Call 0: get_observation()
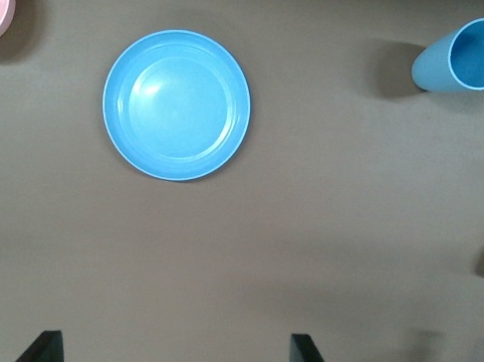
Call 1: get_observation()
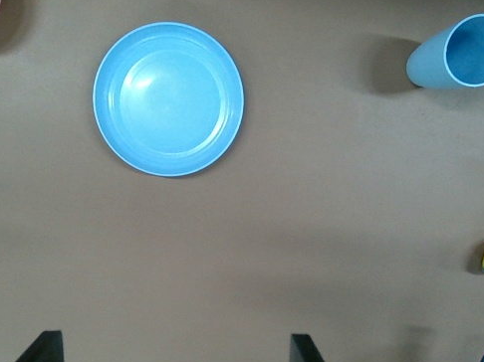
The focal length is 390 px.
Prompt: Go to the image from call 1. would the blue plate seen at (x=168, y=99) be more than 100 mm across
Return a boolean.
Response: True

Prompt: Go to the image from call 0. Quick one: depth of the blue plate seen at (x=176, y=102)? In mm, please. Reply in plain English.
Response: It's about 535 mm away.

